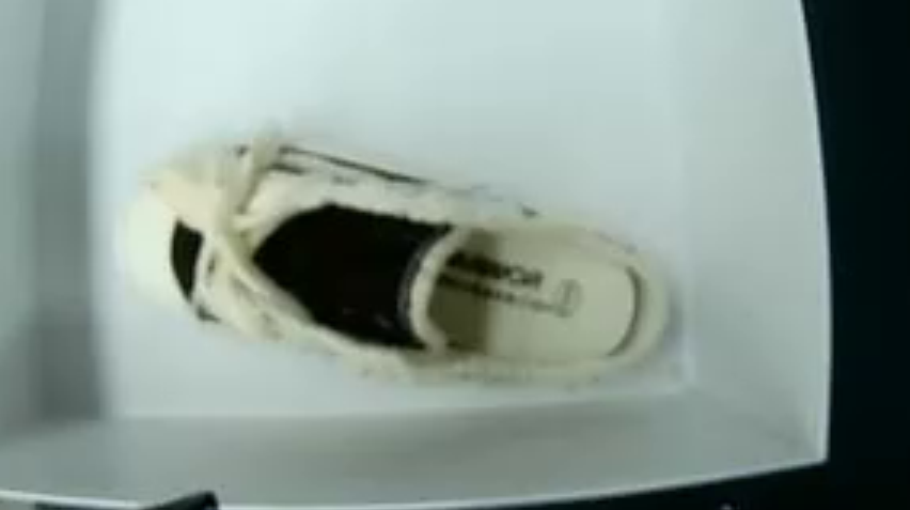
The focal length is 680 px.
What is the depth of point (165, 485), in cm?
22.6
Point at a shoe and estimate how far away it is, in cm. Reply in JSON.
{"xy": [405, 277], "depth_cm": 26.7}
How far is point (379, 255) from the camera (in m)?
0.280
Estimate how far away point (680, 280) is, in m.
0.345
